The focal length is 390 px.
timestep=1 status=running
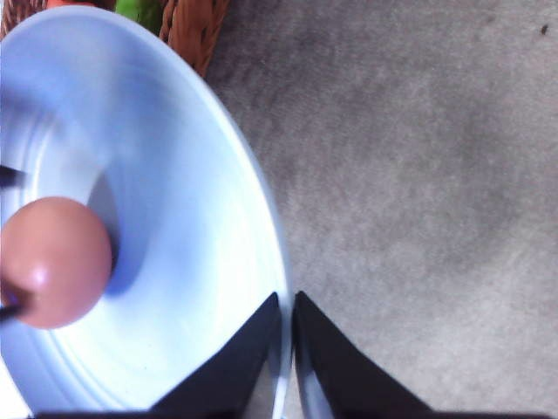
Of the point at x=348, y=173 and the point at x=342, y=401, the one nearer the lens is the point at x=342, y=401.
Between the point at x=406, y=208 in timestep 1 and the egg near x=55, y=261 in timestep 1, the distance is 16.8 cm.
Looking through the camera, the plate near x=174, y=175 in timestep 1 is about 15.6 cm away.
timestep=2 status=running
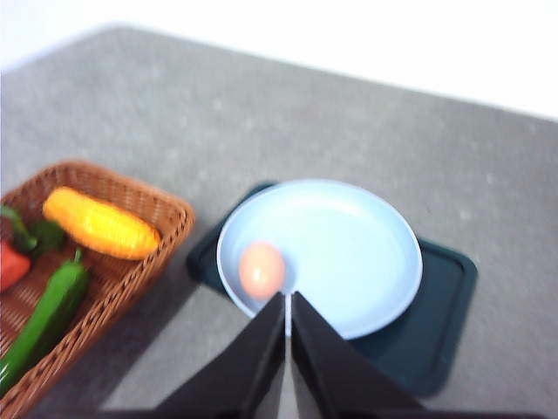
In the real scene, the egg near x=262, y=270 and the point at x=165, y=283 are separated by 11.2 cm, point to point.
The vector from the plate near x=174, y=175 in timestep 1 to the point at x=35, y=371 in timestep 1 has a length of 12.6 cm.
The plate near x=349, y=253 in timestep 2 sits 41.3 cm from the camera.
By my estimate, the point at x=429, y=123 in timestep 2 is 61.8 cm from the camera.
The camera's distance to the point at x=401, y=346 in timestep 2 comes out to 34.6 cm.
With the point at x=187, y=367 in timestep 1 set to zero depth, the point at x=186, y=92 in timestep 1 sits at -2.7 cm.
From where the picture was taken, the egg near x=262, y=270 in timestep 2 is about 35.5 cm away.
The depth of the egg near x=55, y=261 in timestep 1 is 16.2 cm.
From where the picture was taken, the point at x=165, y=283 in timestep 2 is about 39.9 cm away.
